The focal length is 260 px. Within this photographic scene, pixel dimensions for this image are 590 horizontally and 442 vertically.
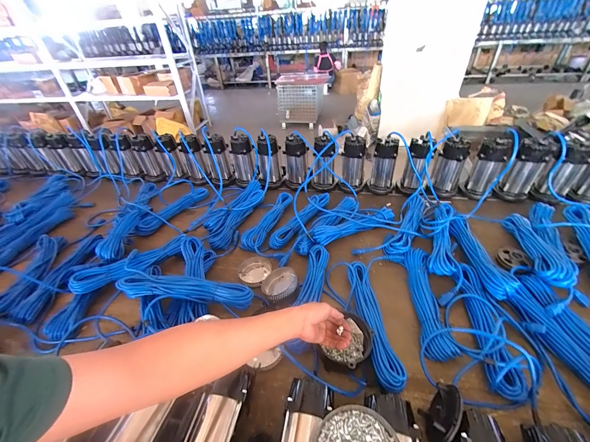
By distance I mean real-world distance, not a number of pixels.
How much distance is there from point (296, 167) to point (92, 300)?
90.2 cm

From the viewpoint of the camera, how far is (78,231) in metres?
1.131

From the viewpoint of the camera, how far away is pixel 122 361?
29.9 centimetres

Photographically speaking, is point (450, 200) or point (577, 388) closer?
point (577, 388)

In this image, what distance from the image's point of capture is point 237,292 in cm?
72.2

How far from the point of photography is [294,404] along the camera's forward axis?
488 millimetres

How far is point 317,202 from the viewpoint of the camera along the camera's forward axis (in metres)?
1.096

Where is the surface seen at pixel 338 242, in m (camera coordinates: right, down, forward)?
(0.161, 0.079, 0.970)

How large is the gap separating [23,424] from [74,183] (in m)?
1.609

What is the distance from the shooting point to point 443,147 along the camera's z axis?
1053 mm

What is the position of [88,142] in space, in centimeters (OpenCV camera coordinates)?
(-106.0, -40.4, 134.7)

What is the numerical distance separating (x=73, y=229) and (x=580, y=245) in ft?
6.229

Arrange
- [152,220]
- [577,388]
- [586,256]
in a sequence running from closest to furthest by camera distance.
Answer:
[577,388] → [586,256] → [152,220]

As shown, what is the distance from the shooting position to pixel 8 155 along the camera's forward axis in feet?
5.025

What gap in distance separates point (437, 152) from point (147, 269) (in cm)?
116.7

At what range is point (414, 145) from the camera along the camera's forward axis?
106.2 cm

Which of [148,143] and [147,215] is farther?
[148,143]

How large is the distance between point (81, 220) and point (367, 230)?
4.097 ft

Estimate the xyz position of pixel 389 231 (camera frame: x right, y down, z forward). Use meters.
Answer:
(0.344, 0.039, 0.951)

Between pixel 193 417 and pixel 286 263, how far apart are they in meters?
0.487

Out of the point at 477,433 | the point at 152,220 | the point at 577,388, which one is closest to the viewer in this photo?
the point at 477,433

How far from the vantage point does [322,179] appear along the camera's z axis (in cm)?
122.9
